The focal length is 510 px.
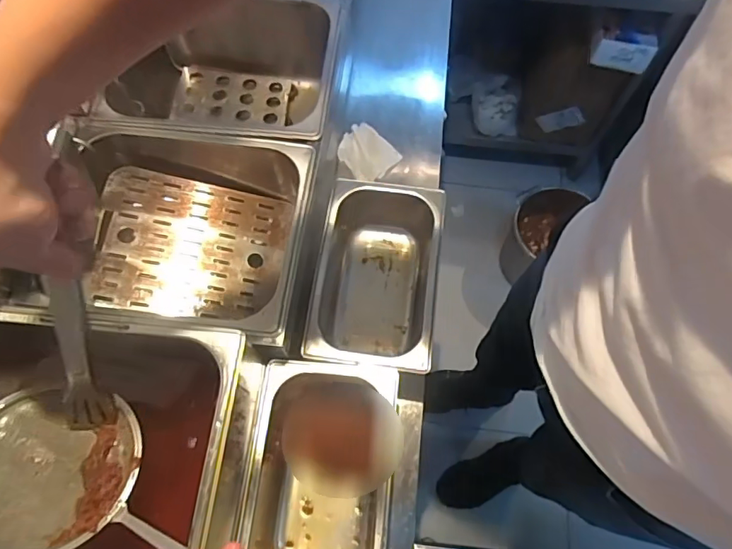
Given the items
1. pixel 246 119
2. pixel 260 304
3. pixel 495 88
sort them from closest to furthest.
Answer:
pixel 260 304 < pixel 246 119 < pixel 495 88

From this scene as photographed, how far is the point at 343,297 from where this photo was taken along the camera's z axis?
755 millimetres

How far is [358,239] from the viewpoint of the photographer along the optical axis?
791 millimetres

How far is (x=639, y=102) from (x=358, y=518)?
1294 millimetres

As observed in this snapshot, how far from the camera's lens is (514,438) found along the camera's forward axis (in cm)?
142.9

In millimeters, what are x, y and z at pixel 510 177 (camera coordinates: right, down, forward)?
(507, -340, 1764)

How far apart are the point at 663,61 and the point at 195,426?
1314mm

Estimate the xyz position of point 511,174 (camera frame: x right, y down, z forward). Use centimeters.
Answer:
(51.0, -35.0, 176.7)

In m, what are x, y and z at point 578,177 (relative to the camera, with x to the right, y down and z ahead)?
(0.720, -0.330, 1.707)

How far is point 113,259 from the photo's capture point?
0.69 metres

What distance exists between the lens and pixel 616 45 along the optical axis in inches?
45.44

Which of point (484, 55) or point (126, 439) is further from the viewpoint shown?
point (484, 55)

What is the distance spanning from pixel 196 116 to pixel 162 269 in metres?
0.32

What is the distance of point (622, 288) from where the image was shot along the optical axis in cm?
33.4

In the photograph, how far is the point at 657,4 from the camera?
1070 millimetres

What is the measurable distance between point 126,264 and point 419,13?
875mm

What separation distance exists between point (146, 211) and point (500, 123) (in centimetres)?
119.0

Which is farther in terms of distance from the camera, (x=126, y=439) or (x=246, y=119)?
(x=246, y=119)

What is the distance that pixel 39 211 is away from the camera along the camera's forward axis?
1.036 ft

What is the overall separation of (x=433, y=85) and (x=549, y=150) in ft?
1.46

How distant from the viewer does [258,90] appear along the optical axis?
89.0cm

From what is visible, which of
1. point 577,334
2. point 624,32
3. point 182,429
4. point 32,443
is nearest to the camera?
point 577,334

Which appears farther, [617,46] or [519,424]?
[519,424]
